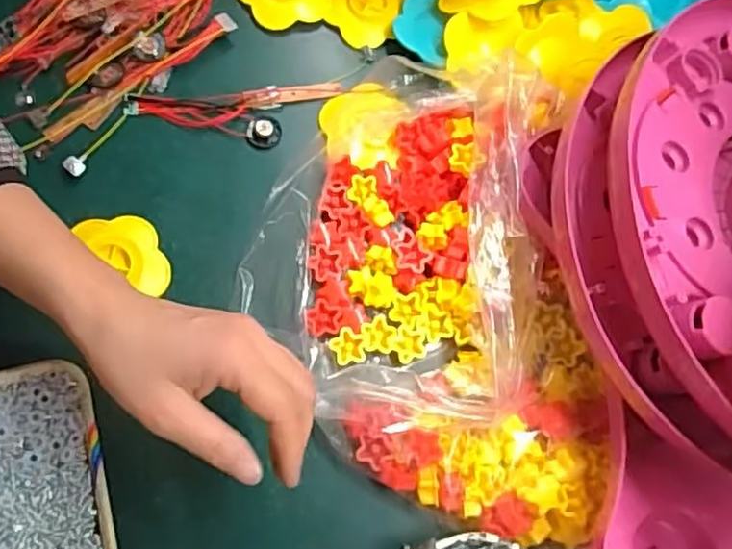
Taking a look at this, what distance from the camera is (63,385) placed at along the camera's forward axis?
0.426 m

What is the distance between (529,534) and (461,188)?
245mm

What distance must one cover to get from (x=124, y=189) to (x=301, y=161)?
136 mm

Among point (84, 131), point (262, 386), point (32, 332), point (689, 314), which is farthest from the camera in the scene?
point (84, 131)

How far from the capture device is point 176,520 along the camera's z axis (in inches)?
17.02

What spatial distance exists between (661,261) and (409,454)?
20.1 cm

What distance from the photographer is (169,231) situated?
487 millimetres

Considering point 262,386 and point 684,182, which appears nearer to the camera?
point 262,386

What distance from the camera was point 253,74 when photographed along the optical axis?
539 millimetres

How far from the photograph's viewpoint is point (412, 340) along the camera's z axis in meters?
0.486

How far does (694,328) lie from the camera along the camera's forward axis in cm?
38.5

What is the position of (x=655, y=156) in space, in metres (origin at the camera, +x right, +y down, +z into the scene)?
(0.178, -0.074, 0.423)

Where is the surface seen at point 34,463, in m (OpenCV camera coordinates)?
(-0.212, 0.120, 0.414)

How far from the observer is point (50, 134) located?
0.495m

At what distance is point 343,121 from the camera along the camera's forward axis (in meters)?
0.526

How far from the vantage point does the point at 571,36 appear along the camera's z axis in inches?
21.40

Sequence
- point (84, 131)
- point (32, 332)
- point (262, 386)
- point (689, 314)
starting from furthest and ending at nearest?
point (84, 131), point (32, 332), point (689, 314), point (262, 386)

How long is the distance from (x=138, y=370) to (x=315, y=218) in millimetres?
201

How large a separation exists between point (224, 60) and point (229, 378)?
30.8 centimetres

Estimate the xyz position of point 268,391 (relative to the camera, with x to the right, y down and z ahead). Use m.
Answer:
(-0.052, 0.060, 0.345)

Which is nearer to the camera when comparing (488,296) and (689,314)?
(689,314)

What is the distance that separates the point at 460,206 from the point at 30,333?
1.047 feet
